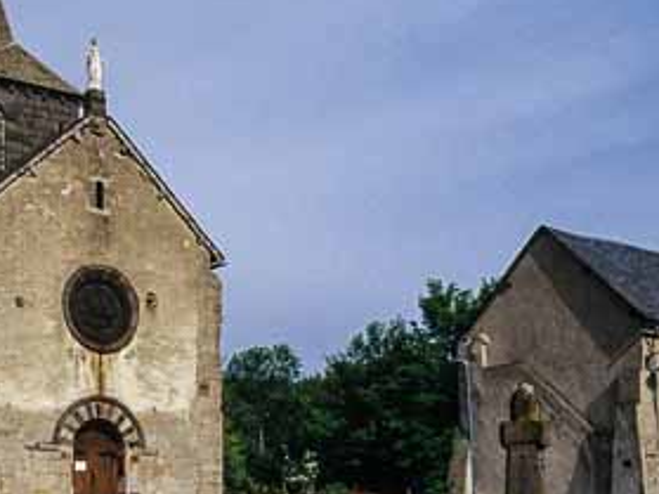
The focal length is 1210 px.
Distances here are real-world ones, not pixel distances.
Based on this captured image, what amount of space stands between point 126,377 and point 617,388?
13.1m

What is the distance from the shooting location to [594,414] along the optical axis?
33.6 meters

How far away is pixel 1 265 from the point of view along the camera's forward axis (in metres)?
28.1

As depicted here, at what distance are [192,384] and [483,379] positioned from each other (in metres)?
10.0

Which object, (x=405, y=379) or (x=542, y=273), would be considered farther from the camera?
(x=405, y=379)

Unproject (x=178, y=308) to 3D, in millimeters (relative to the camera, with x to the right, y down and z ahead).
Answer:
(-3895, 1581, 31136)

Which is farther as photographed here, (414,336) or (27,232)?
(414,336)

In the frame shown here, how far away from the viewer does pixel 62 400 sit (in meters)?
28.5

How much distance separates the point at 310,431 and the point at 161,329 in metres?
22.7

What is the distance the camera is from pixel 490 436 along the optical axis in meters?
36.2

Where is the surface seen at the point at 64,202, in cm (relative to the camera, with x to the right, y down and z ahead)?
(-648, -110, 2946)

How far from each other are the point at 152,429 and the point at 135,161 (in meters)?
6.79

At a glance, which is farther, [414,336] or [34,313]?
[414,336]

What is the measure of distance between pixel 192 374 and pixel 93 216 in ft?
15.7

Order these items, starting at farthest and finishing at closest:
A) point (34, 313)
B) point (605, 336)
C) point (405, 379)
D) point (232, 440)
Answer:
point (232, 440)
point (405, 379)
point (605, 336)
point (34, 313)

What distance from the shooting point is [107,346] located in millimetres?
29487

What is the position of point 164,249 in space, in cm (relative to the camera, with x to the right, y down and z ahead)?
(-427, 6, 3121)

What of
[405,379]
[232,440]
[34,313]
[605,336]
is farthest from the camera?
[232,440]

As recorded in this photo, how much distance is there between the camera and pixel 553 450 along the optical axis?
34.3 meters

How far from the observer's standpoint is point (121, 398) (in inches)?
1162

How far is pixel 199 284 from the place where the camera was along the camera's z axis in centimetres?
3170

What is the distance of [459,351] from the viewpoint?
125ft

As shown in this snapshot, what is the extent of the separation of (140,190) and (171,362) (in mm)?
4481
